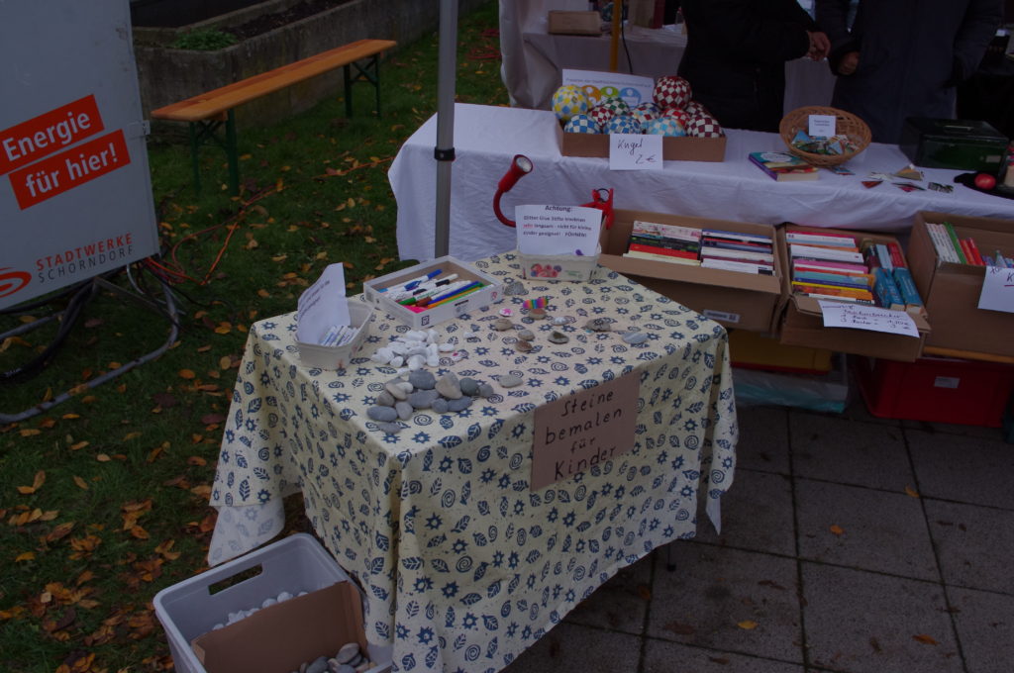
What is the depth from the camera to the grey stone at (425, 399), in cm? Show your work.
Opposite edges: (408, 398), (438, 398)
Real size across the line of sight ≈ 6.6 cm
Size in pixels = 438 − 408 = 30 px
Focal length ≈ 830 px
Distance = focal length × real size / size in pixels = 830 × 6.6 / 30 = 182.6 cm
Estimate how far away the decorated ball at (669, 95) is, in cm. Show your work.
Opposite edges: (652, 93), (691, 93)
Real size across the line of sight ≈ 16.0 cm
Size in pixels = 691 − 652 = 39 px
Distance = focal length × real size / size in pixels = 830 × 16.0 / 39 = 340.5 cm
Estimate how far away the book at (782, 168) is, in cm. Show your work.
Opposite edges: (750, 162), (817, 168)
Real size across the line of sight ≈ 25.3 cm
Size in pixels = √((817 − 750)² + (168 − 162)²) = 67 px
Distance = focal length × real size / size in pixels = 830 × 25.3 / 67 = 313.4 cm
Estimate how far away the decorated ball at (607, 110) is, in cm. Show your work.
Opposite edges: (592, 117), (625, 101)
Real size across the line of sight ≈ 14.3 cm
Size in pixels = √((625 − 592)² + (117 − 101)²) = 37 px
Distance = focal length × real size / size in pixels = 830 × 14.3 / 37 = 320.8 cm
